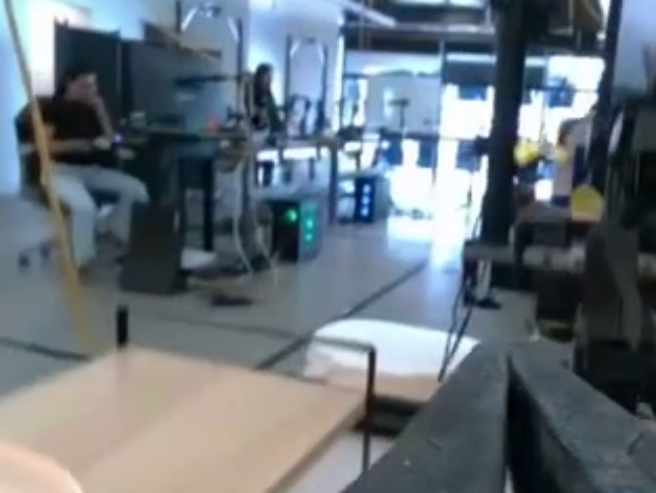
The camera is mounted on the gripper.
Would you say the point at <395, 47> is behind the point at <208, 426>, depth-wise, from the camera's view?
Yes.
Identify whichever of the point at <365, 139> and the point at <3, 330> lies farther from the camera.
The point at <365, 139>.
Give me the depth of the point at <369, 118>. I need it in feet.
About 15 ft.
